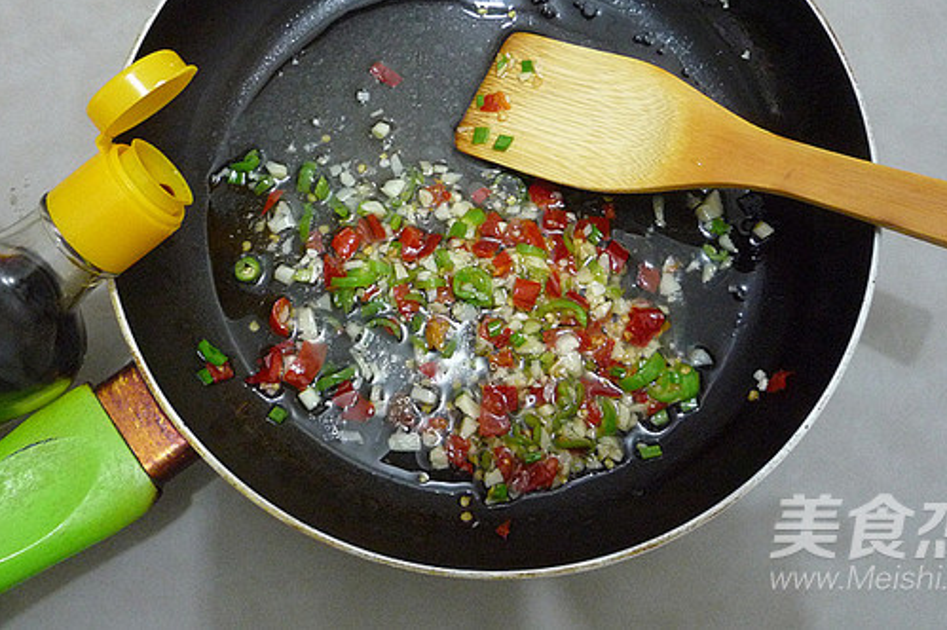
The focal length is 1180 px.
Tell me how far into the scene the wooden spatula blade at pixel (575, 116) sits, measured from the camera. Report lengths in centimeters. Roughly is fine.
Roughly 42 cm.
I want to know how far the frying pan rim is from the camera. Report lengths in centimeters. Roughly is fine.
Roughly 37 cm.
For the log: distance between the black frying pan at pixel (441, 33) and the wooden spatula blade at pixel (575, 116) in centimeters? Roughly is fine.
Roughly 7 cm.
Depth of the black frying pan from the viewer in centimeters? Roughly is fine.
Roughly 46 cm.
Which lies at a shorter distance from the camera: the spot at pixel (205, 40) or the yellow bottle cap?
The yellow bottle cap.
Kindly provide the distance between the frying pan rim at pixel (553, 568) and the yellow bottle cap at pixel (124, 171). Report lengths in centimeters. Roughly is fine.
Roughly 18 cm.
the depth at the spot at pixel (477, 444) in centimeters? Roughly is fine.
Roughly 41 cm.
I'm trying to tell which is farther from the camera, the spot at pixel (906, 479) or the spot at pixel (116, 467).
The spot at pixel (906, 479).
